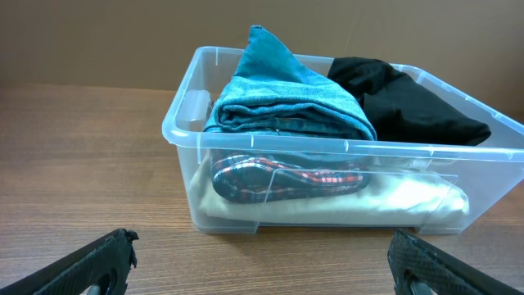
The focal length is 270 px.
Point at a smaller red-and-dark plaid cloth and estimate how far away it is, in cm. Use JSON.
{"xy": [244, 170], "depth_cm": 23.4}
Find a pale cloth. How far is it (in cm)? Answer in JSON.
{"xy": [406, 199], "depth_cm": 29.0}
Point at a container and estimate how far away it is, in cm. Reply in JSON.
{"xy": [477, 172], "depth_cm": 26.6}
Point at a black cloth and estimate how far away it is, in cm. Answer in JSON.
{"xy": [412, 117], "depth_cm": 28.3}
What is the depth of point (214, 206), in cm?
24.9
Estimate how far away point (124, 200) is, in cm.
31.7
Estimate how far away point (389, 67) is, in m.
0.43
